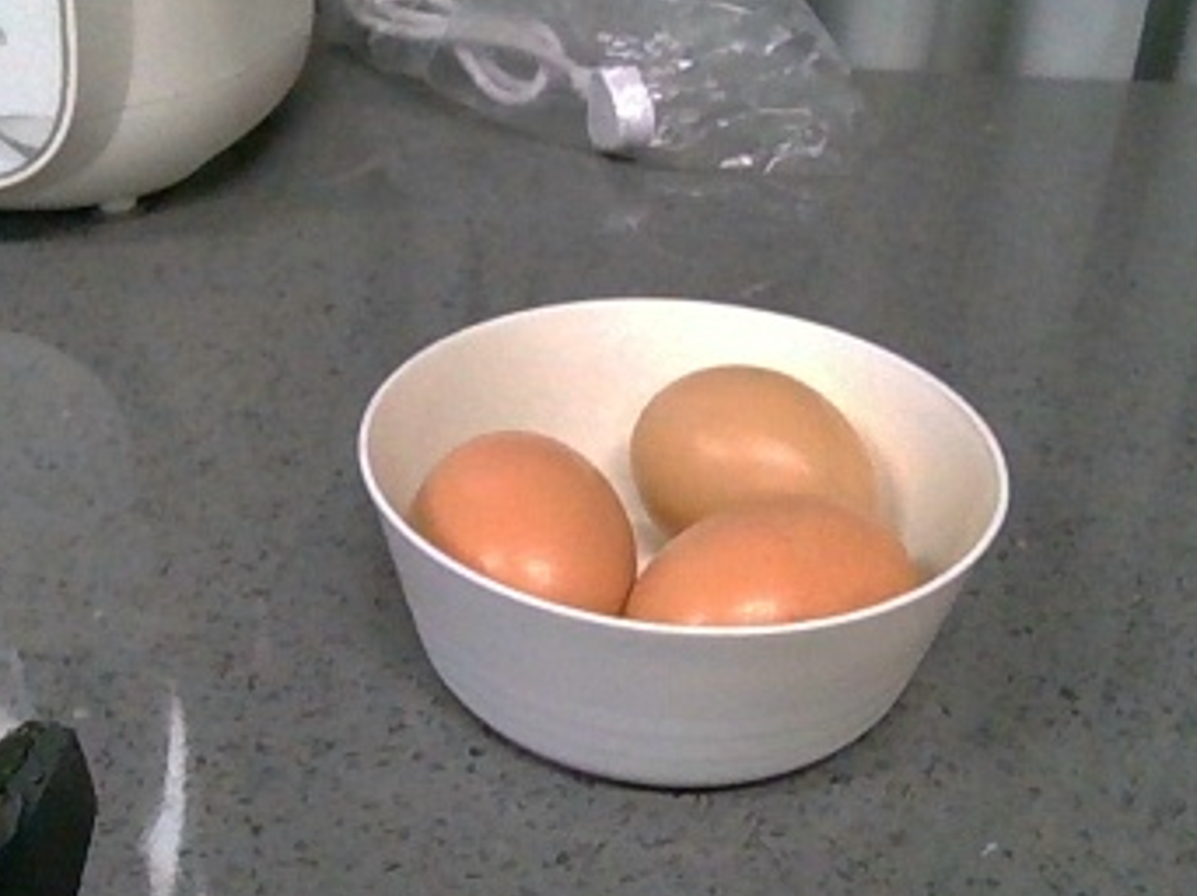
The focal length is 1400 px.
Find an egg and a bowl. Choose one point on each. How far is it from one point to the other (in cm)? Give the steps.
Egg: pixel (509, 505), depth ≈ 25.1 cm
Bowl: pixel (610, 698), depth ≈ 22.8 cm
Gap across the image ≈ 3.5 cm
Depth gap = 25.1 − 22.8 = 2.3 cm
Distance = √(gap across the image² + depth gap²) = √(3.5² + 2.3²) = 4.2 cm
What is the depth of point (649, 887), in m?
0.23
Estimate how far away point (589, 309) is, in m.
0.31
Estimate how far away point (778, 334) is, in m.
0.30
